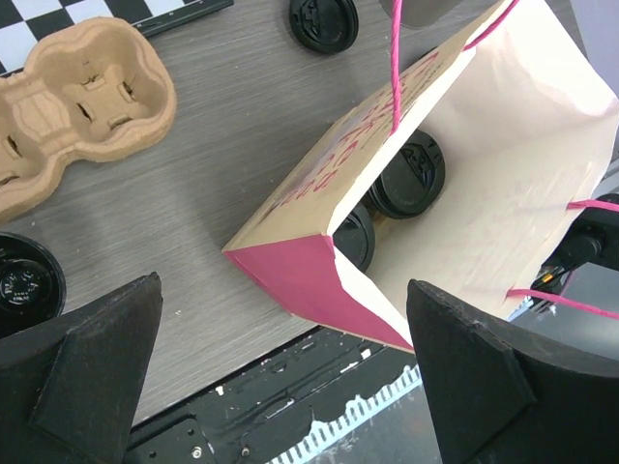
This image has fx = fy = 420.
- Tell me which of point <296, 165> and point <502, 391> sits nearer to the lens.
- Point <502, 391>.
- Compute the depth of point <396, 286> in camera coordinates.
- About 34 centimetres.
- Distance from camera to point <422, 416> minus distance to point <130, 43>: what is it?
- About 18 centimetres.
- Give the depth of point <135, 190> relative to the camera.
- About 41 centimetres.
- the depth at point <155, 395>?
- About 41 centimetres.
